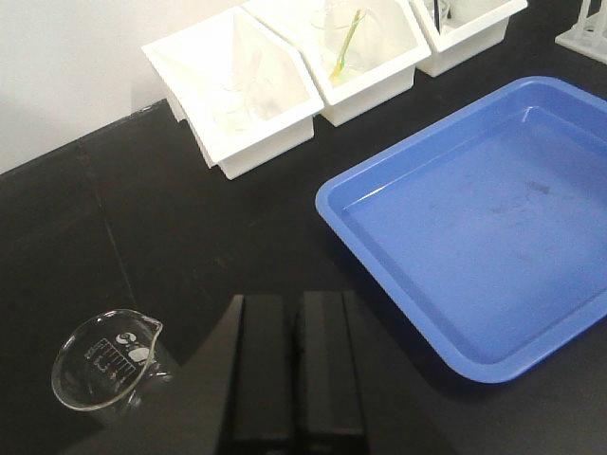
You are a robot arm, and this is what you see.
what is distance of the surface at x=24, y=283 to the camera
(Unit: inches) 21.8 inches
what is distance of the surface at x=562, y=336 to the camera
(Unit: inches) 13.9 inches
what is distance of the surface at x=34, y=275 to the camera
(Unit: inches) 22.0 inches
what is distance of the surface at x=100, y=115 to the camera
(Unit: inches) 29.3 inches
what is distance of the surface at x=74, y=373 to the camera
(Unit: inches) 14.1 inches
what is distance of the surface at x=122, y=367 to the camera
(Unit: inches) 15.5 inches
